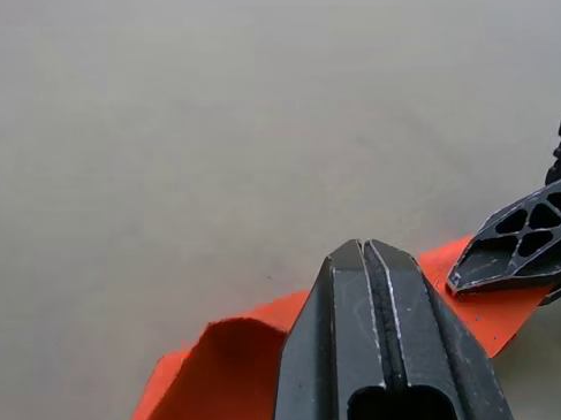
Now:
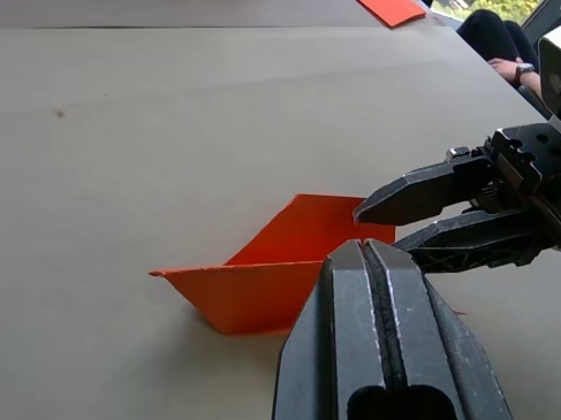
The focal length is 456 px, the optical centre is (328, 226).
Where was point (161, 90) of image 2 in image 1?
out of view
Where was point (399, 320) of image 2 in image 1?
on the gripper
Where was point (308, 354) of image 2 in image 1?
on the gripper
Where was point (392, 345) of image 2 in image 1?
on the gripper
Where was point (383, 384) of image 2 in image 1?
on the gripper
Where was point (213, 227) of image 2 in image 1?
[107, 175]
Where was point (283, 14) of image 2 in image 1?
out of view
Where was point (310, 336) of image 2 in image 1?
on the gripper
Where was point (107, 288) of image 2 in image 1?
out of view
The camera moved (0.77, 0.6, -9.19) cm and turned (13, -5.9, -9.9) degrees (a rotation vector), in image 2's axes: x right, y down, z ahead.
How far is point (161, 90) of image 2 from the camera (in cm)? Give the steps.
In image 1: out of view, so can't triangulate
Depth by eye ≈ 28.4 cm
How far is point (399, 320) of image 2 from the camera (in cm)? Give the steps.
In image 1: it moves with the camera, so can't triangulate
Depth by eye ≈ 6.8 cm
